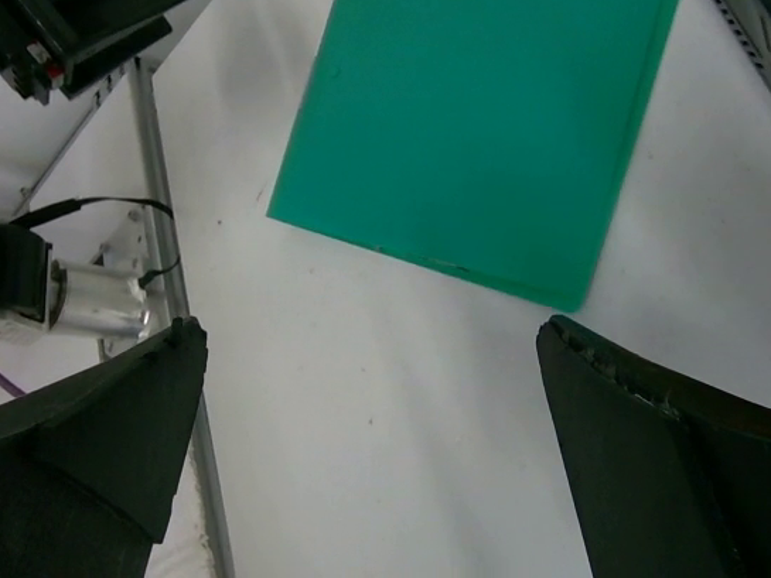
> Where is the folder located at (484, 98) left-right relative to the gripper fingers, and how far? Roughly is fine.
Probably 7 centimetres right.
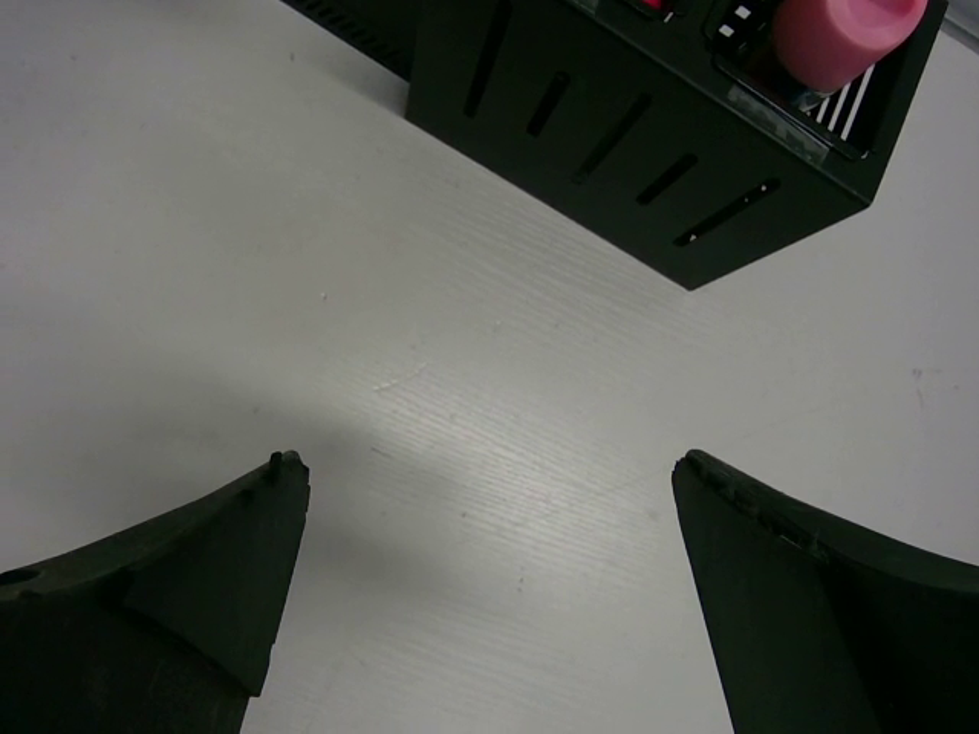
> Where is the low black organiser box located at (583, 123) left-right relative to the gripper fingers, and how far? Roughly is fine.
Probably 4 centimetres right.
